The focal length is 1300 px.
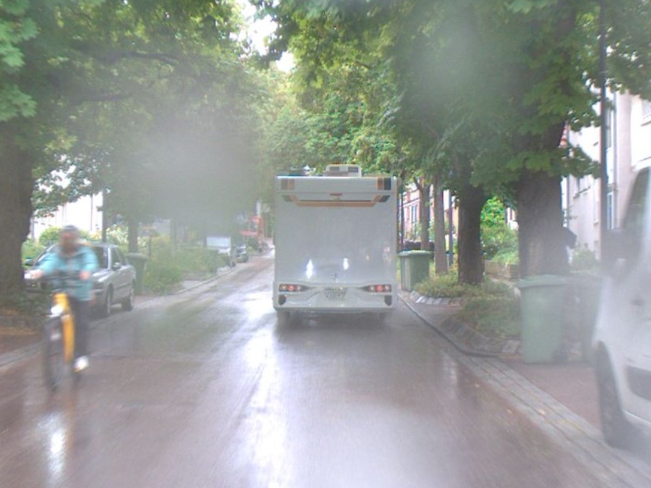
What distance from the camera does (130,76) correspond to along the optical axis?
28718 mm

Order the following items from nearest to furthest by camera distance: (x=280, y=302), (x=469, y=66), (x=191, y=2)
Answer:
(x=469, y=66)
(x=280, y=302)
(x=191, y=2)

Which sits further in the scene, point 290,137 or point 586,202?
point 290,137

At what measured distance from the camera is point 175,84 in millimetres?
27227

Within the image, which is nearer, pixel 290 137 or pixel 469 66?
pixel 469 66

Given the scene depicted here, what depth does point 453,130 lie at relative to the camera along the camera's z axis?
29158 millimetres

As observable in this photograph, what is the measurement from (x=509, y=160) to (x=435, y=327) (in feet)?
13.1

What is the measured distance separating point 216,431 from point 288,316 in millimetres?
12394

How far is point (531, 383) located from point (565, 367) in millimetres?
1690

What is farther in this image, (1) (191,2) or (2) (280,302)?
(1) (191,2)

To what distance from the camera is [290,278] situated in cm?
2289

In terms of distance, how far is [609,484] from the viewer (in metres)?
8.22

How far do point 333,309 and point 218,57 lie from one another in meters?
6.15

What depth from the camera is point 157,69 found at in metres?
28.9

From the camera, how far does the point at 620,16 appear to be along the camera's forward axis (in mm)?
21050

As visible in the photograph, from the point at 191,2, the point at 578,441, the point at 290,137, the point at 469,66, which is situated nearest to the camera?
the point at 578,441

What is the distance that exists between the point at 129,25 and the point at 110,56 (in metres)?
0.71

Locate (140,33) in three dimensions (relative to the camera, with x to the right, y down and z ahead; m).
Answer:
(-4.03, -4.38, 28.36)

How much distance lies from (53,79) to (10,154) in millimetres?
2804

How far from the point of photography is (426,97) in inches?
1196

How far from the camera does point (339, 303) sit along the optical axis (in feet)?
74.9

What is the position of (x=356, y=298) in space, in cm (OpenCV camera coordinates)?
(56, 92, 2290)

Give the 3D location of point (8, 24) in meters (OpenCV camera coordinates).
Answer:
(-5.24, -3.46, 21.57)
